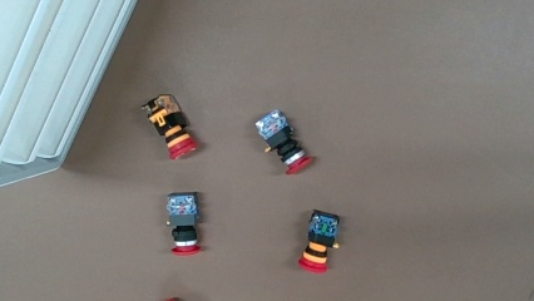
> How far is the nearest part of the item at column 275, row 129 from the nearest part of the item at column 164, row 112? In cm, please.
7.7cm
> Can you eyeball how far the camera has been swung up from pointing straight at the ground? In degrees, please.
6 deg
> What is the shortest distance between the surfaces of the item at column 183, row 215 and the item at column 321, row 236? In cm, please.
12.5cm
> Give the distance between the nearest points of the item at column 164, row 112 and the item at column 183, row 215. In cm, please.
4.4cm
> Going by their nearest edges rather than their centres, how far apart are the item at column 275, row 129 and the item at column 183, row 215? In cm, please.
10.7cm
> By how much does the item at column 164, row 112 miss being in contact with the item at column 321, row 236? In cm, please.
16.5cm
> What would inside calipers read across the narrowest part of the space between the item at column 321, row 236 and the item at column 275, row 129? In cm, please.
5.2cm
